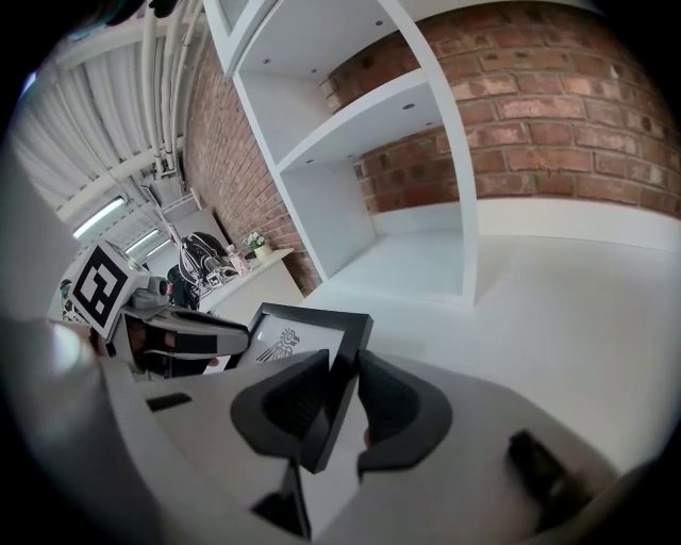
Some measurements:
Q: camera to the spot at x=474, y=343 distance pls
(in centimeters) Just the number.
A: 13.6
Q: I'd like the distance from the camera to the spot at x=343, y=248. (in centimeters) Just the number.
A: 38.2
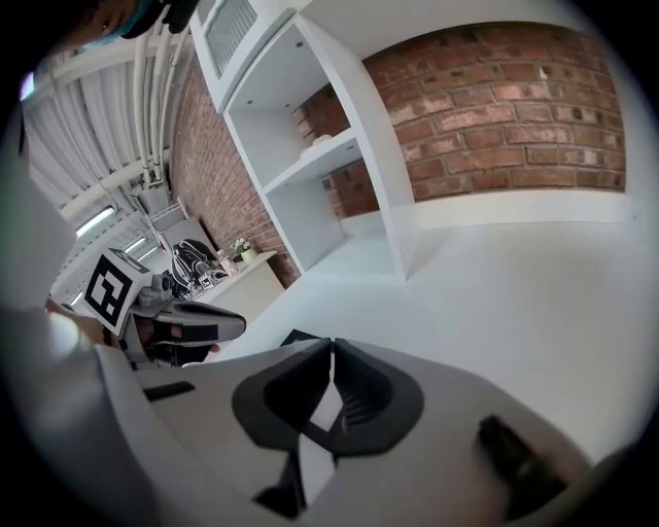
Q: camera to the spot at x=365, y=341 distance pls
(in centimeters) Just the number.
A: 19.6
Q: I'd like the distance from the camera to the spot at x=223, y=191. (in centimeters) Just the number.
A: 105.3
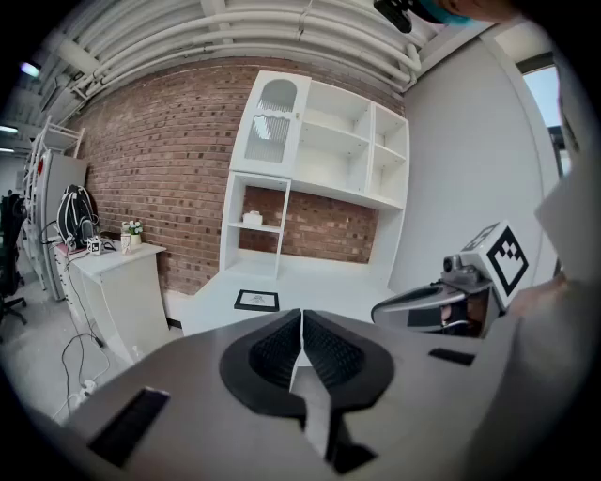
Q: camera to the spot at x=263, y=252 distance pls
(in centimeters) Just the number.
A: 92.3
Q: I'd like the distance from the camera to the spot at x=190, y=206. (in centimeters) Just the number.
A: 86.8
